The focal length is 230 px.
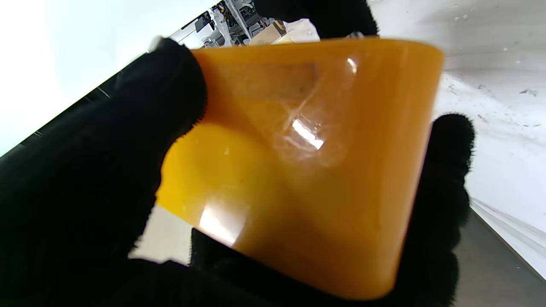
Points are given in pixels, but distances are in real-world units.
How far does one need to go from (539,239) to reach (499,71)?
238mm

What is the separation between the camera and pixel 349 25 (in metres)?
0.16

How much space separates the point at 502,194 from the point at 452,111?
0.434ft

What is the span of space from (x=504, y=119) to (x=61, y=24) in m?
1.32

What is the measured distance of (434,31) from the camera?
0.883ft

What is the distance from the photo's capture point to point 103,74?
3.571 ft

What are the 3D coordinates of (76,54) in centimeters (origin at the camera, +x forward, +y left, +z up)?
(97.7, 82.7, 43.7)

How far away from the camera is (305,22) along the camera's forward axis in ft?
2.16

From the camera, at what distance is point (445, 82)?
299 millimetres

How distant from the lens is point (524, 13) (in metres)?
0.18

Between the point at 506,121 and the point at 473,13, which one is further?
the point at 506,121

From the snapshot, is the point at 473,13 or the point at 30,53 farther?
the point at 30,53

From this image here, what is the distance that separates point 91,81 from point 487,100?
4.580 feet

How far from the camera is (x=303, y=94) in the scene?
6.8cm

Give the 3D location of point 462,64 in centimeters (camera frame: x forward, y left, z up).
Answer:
(25.8, -21.6, 10.4)

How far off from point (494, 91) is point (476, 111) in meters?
0.04

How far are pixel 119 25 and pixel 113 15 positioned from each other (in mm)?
41

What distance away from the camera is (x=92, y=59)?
3.338 feet

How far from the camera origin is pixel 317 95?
0.07 m

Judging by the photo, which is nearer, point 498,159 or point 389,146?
point 389,146

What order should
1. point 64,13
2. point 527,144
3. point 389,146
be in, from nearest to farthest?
point 389,146
point 527,144
point 64,13

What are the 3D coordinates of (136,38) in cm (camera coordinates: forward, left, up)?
(104.2, 60.4, 53.8)

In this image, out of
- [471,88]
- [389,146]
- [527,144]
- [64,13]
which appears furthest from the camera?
[64,13]
